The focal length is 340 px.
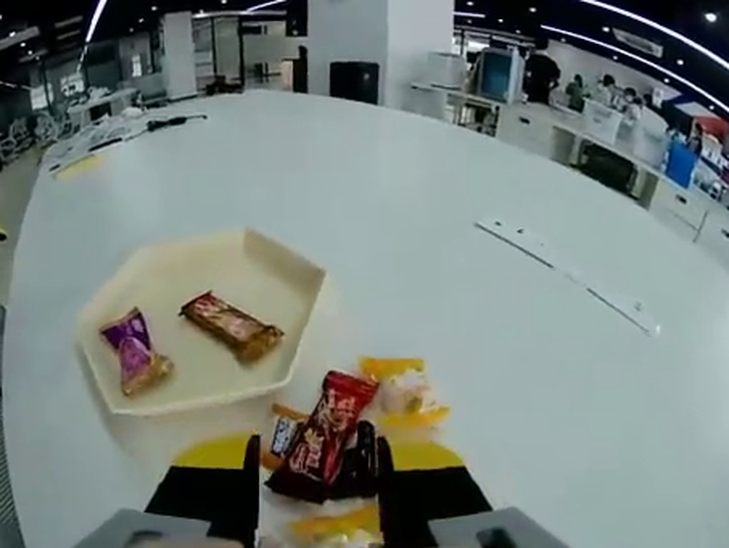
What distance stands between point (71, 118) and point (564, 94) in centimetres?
792.5

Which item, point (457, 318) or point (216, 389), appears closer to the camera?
point (216, 389)

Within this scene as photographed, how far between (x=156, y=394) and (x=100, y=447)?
6.1 centimetres

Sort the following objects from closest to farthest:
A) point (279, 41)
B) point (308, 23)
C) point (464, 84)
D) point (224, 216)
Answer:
point (224, 216)
point (464, 84)
point (308, 23)
point (279, 41)

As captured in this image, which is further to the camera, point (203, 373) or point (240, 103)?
point (240, 103)

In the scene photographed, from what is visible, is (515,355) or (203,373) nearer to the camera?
(203,373)

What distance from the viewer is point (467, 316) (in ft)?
0.978

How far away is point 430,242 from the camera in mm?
394

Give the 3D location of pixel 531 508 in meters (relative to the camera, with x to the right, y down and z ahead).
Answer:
(0.113, 0.144, 0.159)

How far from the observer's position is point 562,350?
0.271 metres

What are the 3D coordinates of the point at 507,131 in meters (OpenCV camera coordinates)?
(0.991, -0.956, 2.016)

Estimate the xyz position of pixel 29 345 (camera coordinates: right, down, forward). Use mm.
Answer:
(-321, 67, 203)

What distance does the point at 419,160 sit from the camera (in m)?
0.649

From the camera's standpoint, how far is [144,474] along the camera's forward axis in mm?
151

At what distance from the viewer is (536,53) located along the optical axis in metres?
3.198

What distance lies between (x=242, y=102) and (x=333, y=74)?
1581 millimetres

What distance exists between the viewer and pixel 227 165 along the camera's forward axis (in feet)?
1.877

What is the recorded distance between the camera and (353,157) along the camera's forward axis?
0.632 m

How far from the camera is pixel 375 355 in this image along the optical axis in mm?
255

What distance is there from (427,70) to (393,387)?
2740 millimetres

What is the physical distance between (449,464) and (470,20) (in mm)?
7347

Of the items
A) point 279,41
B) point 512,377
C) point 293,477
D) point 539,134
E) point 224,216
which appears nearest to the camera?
point 293,477

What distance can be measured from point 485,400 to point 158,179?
2.002 feet
